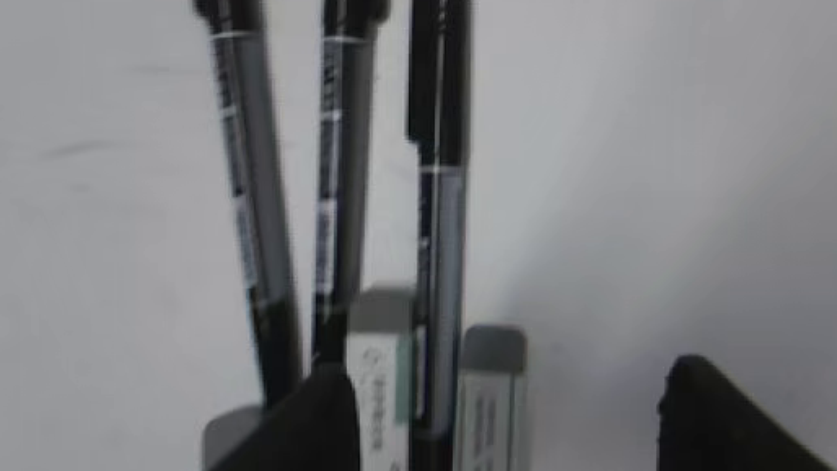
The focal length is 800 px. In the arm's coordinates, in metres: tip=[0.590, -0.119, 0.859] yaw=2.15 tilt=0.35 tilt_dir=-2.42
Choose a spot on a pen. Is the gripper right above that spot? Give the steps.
Pen: at (435, 191)
Going straight down, the gripper lands at: (525, 338)
Offset right in the image ≈ -0.022 m
Offset up in the image ≈ 0.036 m
Image right, in the arm's axes = (cos(yaw), sin(yaw)) = (cos(2.15), sin(2.15)) = (-0.547, 0.837)
Image up, in the arm's axes = (-sin(yaw), cos(yaw)) = (-0.837, -0.547)
Move = offset right × image right + offset up × image up = -0.022 × (-0.547, 0.837) + 0.036 × (-0.837, -0.547) = (-0.018, -0.038) m
Target = tip + move = (0.590, -0.119) + (-0.018, -0.038) = (0.572, -0.157) m
Length of the move = √((-0.018)² + (-0.038)²) = 0.042 m
Lined up (within 0.02 m)? 0.042 ≥ 0.02, so no
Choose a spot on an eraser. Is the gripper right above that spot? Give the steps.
Eraser: at (489, 460)
Going straight down, the gripper lands at: (525, 338)
Offset right in the image ≈ -0.009 m
Offset up in the image ≈ -0.028 m
Image right, in the arm's axes = (cos(yaw), sin(yaw)) = (cos(2.15), sin(2.15)) = (-0.547, 0.837)
Image up, in the arm's axes = (-sin(yaw), cos(yaw)) = (-0.837, -0.547)
Move = offset right × image right + offset up × image up = -0.009 × (-0.547, 0.837) + (-0.028) × (-0.837, -0.547) = (0.028, 0.008) m
Target = tip + move = (0.590, -0.119) + (0.028, 0.008) = (0.618, -0.111) m
Length of the move = √(0.028² + 0.008²) = 0.029 m
Lined up (within 0.02 m)? 0.029 ≥ 0.02, so no
